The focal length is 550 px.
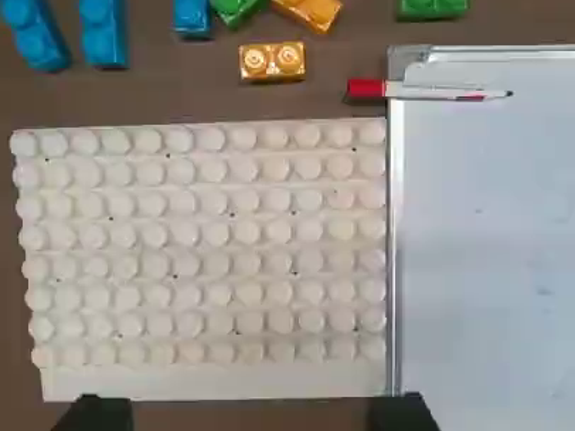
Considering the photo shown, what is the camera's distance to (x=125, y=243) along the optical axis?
557 millimetres

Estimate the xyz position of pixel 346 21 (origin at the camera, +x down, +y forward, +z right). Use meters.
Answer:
(-0.197, 0.565, 0.060)

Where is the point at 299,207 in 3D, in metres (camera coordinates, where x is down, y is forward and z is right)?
(-0.008, 0.551, 0.012)

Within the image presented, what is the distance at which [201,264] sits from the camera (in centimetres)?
56.2

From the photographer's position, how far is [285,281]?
1.843 ft

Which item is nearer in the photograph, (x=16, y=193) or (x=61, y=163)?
(x=61, y=163)

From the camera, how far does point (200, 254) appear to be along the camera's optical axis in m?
0.561

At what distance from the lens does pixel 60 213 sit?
556 mm

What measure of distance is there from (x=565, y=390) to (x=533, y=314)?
95mm

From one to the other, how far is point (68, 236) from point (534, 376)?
0.513m

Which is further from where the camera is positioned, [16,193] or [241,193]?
[16,193]

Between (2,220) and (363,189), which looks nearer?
(363,189)

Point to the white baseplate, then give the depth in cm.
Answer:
[206, 262], 56.1 cm

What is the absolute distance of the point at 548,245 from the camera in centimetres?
56.5

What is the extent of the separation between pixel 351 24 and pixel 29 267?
1.364 feet

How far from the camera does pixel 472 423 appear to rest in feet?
1.926

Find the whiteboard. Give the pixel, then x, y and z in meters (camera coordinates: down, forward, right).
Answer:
(533, 255), at (0.042, 0.566, 0.255)

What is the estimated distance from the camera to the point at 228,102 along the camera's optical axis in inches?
22.67

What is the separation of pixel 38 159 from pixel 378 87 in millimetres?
347
